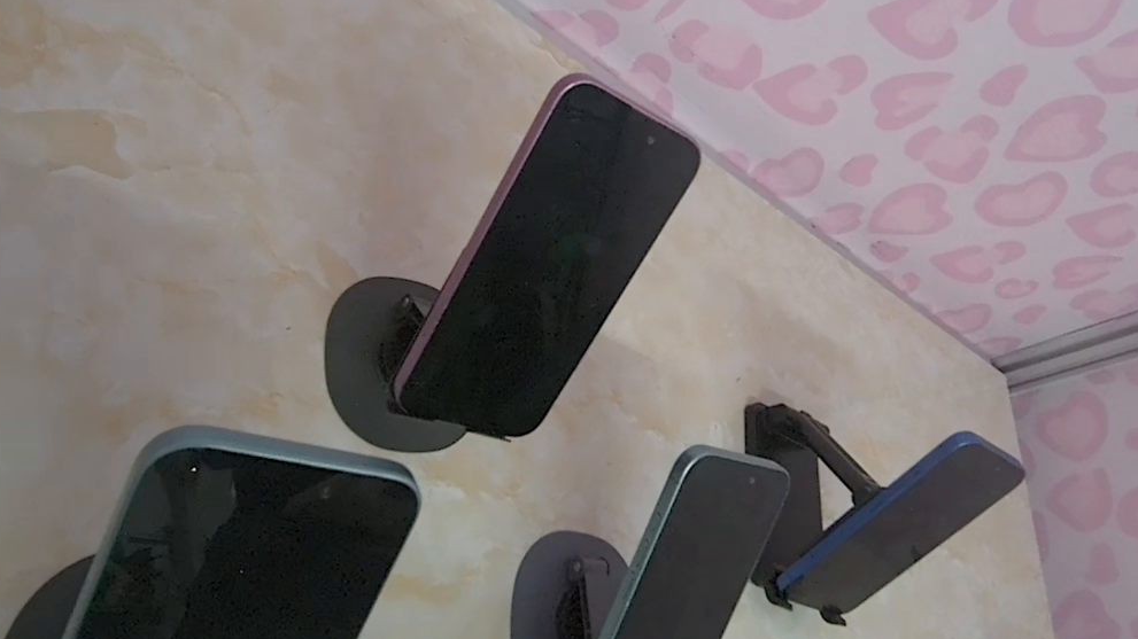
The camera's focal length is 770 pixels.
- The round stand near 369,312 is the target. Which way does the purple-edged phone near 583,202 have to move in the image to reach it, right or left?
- left
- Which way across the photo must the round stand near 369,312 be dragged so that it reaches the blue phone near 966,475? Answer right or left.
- right
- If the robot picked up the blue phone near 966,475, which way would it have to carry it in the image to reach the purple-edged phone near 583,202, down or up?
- up
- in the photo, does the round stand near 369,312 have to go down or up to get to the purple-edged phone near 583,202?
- up
